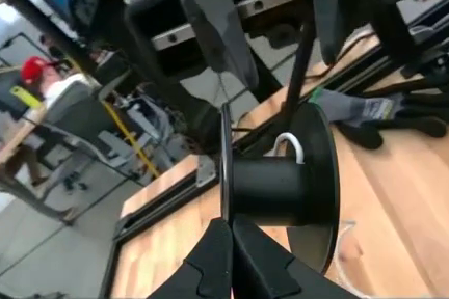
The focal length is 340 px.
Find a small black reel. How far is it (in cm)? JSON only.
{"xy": [283, 191], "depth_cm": 13.5}
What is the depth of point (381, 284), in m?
0.369
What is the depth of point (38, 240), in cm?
388.2
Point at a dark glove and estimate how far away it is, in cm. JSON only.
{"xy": [389, 108], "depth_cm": 49.4}
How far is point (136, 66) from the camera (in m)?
0.552
